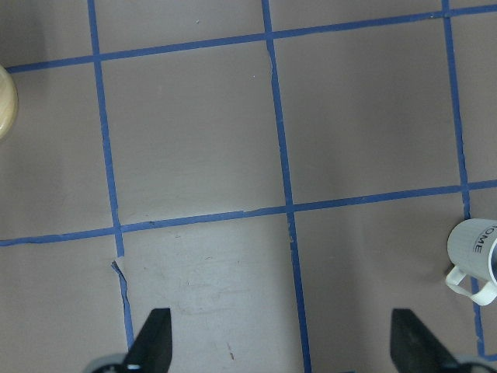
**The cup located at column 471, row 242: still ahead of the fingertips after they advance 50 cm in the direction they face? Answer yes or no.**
no

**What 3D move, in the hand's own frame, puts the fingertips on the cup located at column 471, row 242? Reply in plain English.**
The fingertips will meet the cup located at column 471, row 242 after a gripper-frame move of 0.254 m to the right, 0.040 m down and 0.275 m forward.

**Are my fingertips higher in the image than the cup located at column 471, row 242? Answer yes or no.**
No.

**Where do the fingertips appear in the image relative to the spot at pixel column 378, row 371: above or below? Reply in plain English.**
In the image, the fingertips are above the spot at pixel column 378, row 371.

